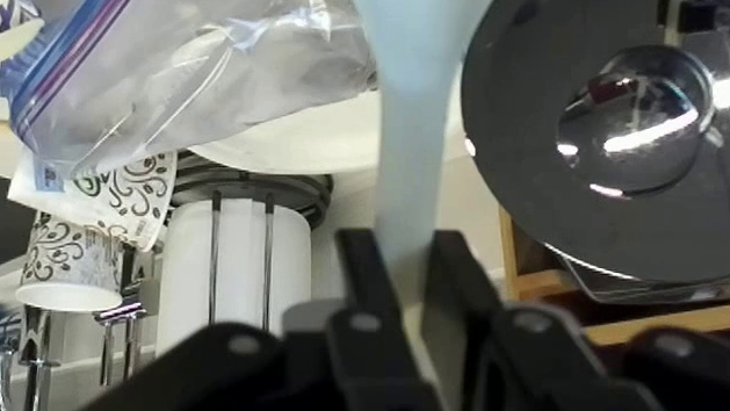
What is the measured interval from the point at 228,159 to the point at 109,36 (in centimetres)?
22.3

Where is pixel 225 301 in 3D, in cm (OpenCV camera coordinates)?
(-10.7, 7.4, 64.7)

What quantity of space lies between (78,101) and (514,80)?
0.913 ft

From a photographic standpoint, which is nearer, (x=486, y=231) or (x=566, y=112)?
(x=566, y=112)

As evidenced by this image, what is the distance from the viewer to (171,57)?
49.2 cm

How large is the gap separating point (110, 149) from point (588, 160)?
0.303 m

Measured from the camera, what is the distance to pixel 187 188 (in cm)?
66.7

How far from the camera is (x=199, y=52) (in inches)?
19.39

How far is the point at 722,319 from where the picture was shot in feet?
1.429

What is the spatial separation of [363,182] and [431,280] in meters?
0.599

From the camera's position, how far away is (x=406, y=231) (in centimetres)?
16.6

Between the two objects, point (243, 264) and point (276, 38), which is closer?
point (276, 38)

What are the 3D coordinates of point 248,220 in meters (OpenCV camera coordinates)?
(-0.093, 0.012, 0.671)

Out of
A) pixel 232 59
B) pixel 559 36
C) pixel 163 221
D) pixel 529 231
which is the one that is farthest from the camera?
pixel 163 221

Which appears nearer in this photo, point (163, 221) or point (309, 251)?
point (163, 221)

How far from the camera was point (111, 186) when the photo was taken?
0.616m

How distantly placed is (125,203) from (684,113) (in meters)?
0.435

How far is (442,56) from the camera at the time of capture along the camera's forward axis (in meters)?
0.161

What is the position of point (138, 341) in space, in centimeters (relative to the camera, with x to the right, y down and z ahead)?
(-23.7, 14.3, 86.9)

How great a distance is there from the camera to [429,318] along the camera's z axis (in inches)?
6.54

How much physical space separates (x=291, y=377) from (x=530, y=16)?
0.212 meters

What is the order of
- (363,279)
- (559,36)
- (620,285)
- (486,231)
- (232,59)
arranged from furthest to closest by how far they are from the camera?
(486,231) > (232,59) > (620,285) > (559,36) > (363,279)

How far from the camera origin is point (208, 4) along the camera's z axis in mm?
464
